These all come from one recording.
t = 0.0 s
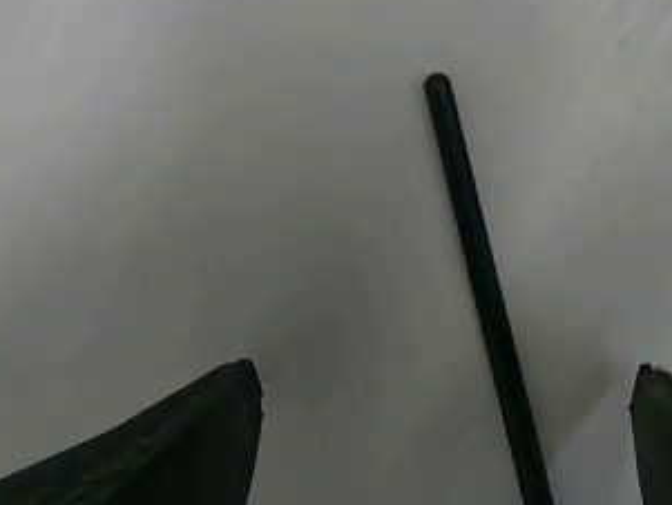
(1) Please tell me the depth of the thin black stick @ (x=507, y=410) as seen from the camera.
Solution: 6 in
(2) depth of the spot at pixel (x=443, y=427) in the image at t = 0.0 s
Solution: 6 in
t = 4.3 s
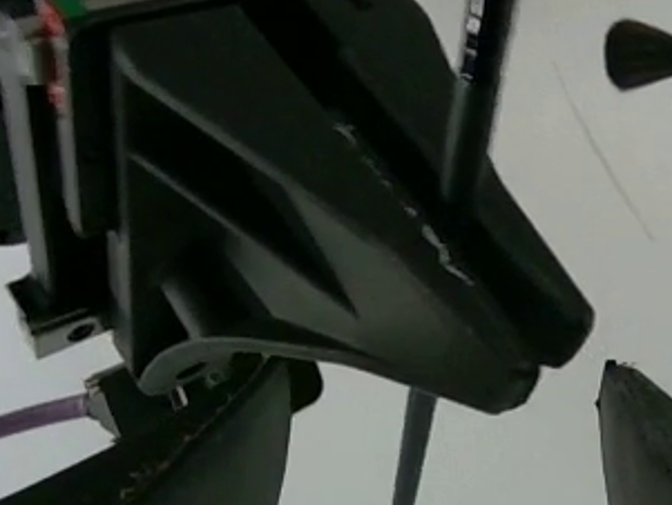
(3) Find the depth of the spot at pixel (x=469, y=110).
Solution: 5 in
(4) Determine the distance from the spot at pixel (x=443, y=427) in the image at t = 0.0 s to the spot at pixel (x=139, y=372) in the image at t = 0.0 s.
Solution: 2 in
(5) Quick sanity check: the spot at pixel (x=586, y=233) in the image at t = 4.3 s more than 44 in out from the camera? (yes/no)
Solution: no
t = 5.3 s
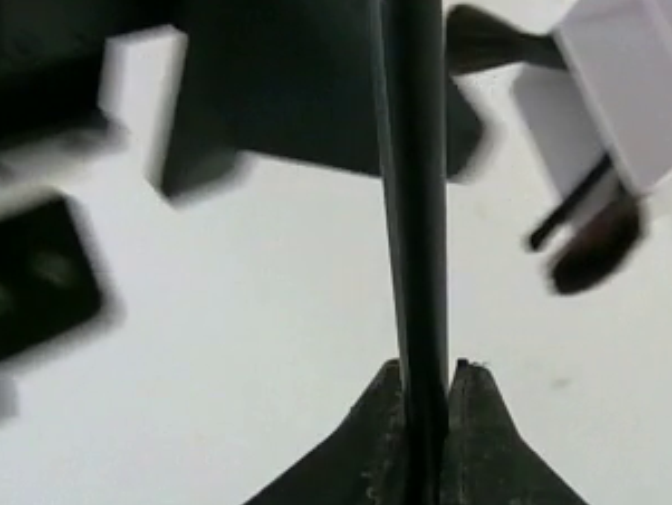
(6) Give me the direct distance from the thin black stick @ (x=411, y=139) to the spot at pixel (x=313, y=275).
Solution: 22 in
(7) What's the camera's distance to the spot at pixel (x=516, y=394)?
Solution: 23 in
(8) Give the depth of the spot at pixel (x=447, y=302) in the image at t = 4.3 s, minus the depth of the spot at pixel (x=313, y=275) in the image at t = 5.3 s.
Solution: -20 in
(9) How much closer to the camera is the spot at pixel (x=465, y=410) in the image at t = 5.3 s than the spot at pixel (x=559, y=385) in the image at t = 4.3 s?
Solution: 19 in
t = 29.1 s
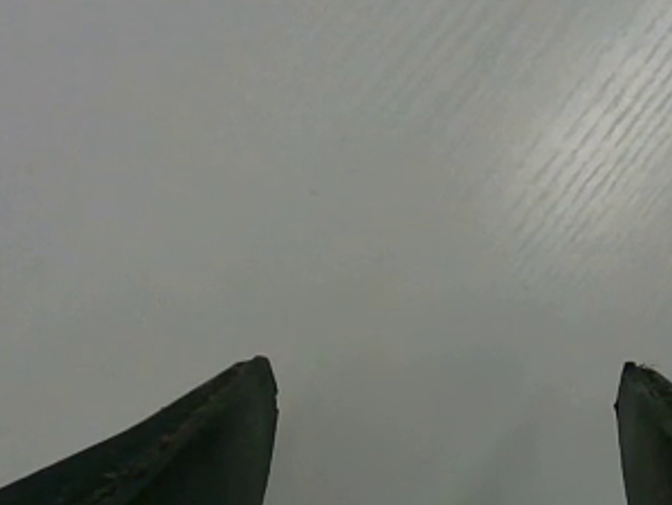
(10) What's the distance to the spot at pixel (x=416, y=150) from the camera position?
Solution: 10 in
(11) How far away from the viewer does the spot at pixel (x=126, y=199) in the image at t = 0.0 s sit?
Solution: 6 in
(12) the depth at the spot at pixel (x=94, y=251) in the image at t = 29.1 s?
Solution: 11 in
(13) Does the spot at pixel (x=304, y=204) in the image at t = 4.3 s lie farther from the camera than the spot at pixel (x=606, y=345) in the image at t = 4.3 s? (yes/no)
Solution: no
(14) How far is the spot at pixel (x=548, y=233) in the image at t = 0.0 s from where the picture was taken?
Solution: 6 in
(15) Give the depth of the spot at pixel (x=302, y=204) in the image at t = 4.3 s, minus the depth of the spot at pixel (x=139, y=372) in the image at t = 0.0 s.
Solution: -1 in
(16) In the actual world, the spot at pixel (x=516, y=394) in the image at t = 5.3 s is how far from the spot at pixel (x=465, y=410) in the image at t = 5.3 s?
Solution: 19 in
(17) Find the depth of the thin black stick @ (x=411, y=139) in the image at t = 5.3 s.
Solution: 3 in
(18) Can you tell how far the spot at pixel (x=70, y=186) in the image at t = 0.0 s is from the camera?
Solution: 6 in
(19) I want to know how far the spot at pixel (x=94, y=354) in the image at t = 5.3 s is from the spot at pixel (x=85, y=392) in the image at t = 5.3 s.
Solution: 1 in
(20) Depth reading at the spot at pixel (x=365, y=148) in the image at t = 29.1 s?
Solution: 10 in
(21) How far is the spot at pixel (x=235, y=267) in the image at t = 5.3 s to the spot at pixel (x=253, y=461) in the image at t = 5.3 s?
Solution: 5 in
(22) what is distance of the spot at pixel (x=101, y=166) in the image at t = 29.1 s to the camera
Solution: 11 in
